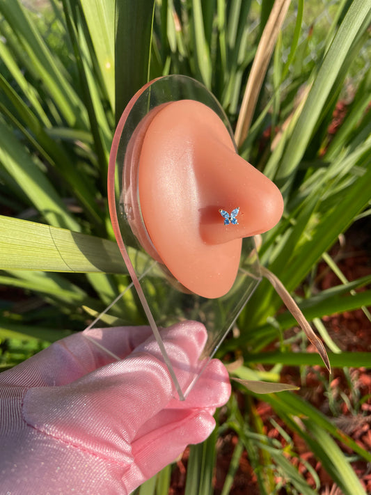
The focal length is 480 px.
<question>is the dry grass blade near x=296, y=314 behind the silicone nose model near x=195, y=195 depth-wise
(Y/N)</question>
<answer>Y.</answer>
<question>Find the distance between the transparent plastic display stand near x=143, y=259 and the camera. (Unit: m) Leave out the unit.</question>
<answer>0.178</answer>
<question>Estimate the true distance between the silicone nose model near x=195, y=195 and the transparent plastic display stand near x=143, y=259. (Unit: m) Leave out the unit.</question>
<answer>0.034</answer>
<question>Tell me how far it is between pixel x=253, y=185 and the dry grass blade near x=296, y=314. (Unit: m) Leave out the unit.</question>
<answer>0.065</answer>
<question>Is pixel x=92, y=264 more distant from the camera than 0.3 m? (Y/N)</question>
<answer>N.</answer>
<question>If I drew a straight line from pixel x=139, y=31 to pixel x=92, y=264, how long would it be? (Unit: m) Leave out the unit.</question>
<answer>0.092</answer>
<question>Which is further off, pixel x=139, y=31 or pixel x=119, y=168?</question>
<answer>pixel x=139, y=31</answer>
